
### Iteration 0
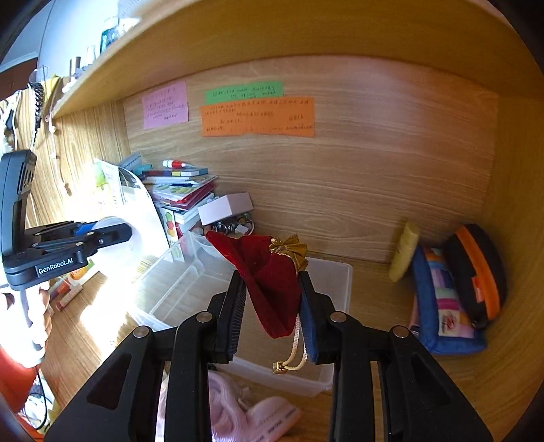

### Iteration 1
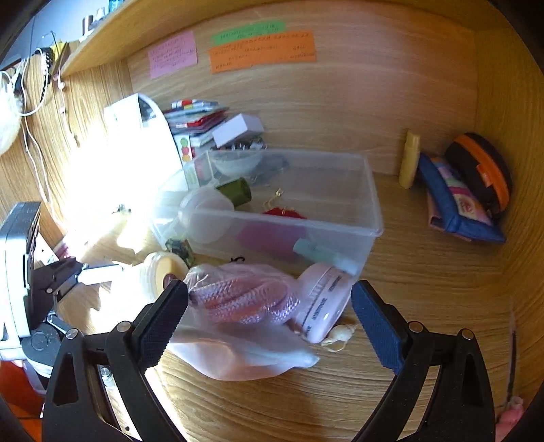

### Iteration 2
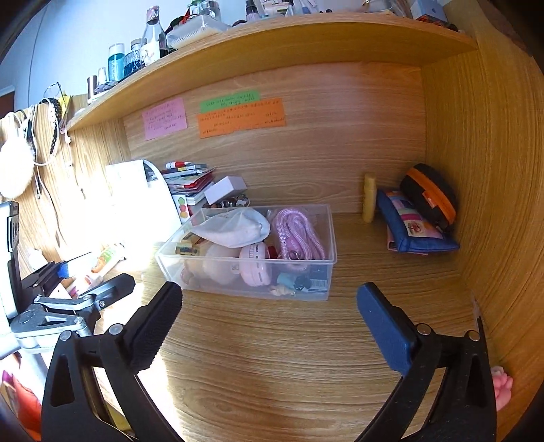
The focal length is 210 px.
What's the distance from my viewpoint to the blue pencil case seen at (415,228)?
Approx. 271 mm.
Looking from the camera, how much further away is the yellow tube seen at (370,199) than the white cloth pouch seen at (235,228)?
Approx. 124 mm.
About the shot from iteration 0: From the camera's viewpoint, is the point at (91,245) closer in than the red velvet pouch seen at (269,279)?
No.
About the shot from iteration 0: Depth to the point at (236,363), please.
Approx. 153 mm.
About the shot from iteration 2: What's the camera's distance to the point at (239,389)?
Approx. 169 mm.
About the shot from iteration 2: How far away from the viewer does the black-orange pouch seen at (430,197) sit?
Approx. 259 mm.
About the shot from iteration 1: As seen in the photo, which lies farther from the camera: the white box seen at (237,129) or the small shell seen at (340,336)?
The white box.
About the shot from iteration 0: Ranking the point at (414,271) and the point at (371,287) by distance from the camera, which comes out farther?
The point at (371,287).
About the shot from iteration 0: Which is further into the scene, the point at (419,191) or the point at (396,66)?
The point at (419,191).
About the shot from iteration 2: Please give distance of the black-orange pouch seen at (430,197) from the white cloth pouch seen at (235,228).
Approx. 303 mm.
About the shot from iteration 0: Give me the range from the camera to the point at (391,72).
Approx. 194 mm.
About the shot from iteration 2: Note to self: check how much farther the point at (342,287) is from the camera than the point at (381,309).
Approx. 202 mm.
